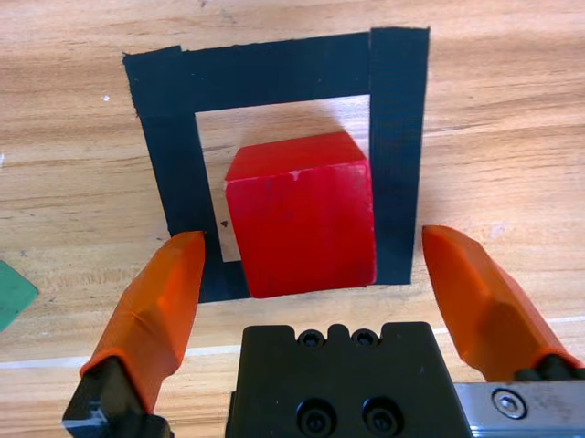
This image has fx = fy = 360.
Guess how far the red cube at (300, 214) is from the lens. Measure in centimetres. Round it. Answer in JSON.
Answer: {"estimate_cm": 10}
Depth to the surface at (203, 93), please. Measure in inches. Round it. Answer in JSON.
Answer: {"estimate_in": 5}
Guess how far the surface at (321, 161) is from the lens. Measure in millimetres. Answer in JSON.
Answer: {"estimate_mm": 101}
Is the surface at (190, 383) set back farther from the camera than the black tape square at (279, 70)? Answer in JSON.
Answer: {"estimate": true}
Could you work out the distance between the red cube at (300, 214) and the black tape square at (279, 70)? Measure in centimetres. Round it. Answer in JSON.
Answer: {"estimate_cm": 5}
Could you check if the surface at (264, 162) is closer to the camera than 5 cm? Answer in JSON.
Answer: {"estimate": false}
